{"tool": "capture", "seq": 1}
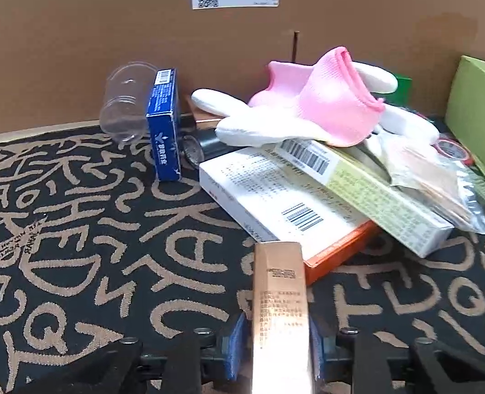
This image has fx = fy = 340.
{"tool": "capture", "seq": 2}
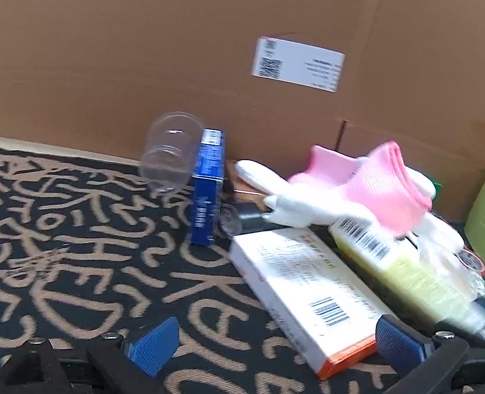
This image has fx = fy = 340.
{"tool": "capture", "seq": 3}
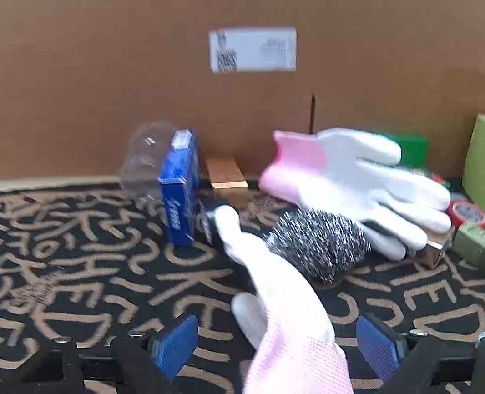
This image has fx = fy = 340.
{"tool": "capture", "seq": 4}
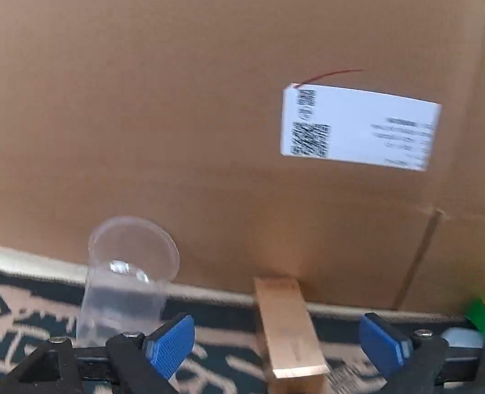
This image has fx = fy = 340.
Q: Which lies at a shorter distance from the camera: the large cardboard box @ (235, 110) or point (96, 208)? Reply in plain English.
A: The large cardboard box @ (235, 110) is in front.
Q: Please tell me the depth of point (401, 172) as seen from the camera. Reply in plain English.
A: That's 0.175m.
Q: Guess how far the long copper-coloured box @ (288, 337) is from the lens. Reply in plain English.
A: Somewhere near 0.182m.
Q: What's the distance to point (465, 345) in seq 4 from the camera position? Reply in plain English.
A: Maybe 0.187m.
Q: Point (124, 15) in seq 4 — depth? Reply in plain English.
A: I'd say 0.156m.
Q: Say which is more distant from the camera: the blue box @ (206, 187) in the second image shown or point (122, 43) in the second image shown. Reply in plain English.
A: That would be point (122, 43) in the second image shown.
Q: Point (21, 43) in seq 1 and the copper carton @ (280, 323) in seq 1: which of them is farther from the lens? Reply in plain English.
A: point (21, 43) in seq 1
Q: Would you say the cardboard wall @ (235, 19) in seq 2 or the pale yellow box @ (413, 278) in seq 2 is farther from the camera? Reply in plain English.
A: That's the cardboard wall.
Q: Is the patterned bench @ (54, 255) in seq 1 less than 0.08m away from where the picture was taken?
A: no
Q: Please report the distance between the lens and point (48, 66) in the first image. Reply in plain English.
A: It's about 0.308m away.
